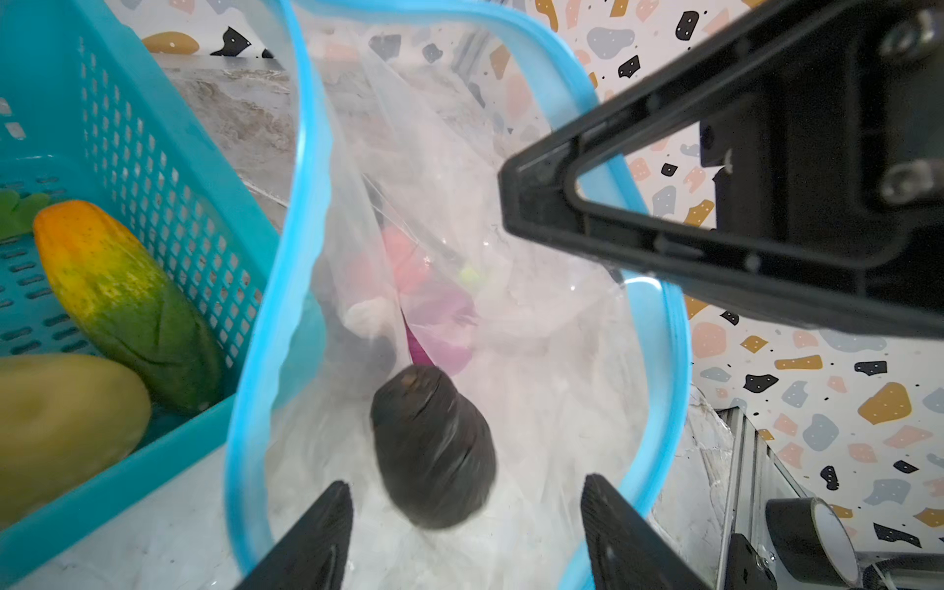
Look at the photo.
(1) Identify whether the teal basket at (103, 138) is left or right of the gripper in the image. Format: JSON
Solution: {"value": "left"}
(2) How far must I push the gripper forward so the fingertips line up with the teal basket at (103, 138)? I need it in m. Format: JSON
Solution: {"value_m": 0.157}
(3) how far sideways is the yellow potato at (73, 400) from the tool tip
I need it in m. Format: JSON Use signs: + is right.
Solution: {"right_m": -0.167}
